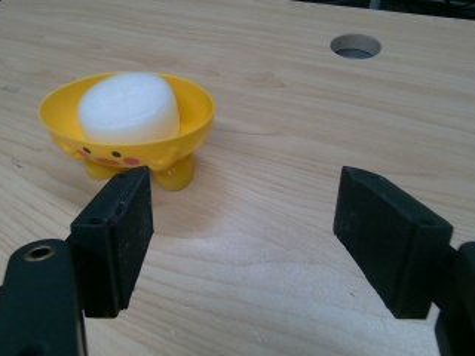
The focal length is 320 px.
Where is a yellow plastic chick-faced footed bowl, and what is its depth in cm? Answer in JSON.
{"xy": [164, 155], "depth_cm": 19.9}
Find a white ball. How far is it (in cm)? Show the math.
Position in the image: (126, 107)
Edges: (79, 108), (175, 108)
Size in the image = 175 - 79 = 96 px
Real size ≈ 6.2 cm
Depth = focal length × real size / size in the image = 320 × 6.2 / 96 = 20.7 cm
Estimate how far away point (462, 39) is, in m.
0.323
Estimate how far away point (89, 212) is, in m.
0.074
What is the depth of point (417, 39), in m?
0.331
